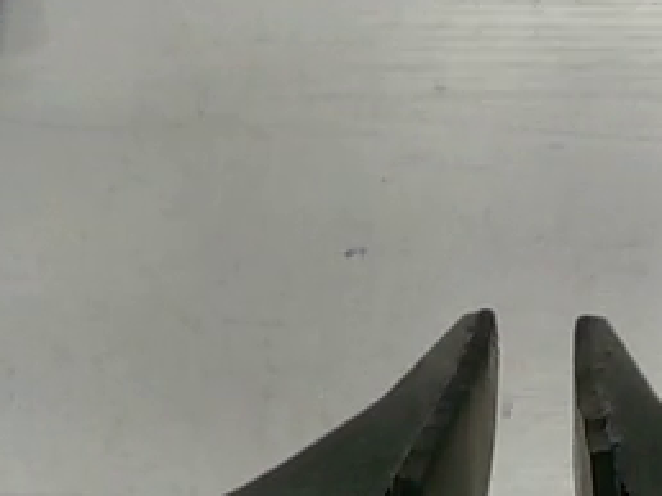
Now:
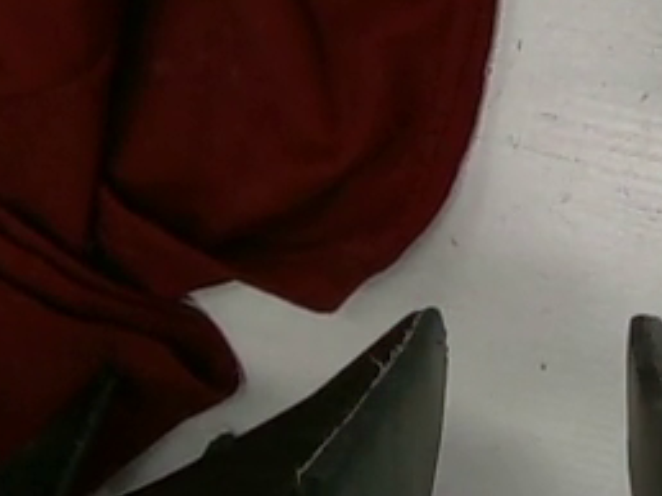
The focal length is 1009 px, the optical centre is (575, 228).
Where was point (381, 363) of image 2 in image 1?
on the gripper
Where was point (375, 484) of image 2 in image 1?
on the gripper
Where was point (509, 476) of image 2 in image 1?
out of view
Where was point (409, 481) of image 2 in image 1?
on the gripper
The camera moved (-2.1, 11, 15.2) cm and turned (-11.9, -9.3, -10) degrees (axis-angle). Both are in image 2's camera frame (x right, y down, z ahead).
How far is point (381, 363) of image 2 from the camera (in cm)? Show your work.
Same point in image 1: it moves with the camera, so can't triangulate
Estimated depth ~ 12.0 cm
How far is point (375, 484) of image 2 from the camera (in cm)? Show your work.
Same point in image 1: it moves with the camera, so can't triangulate
Estimated depth ~ 10.1 cm
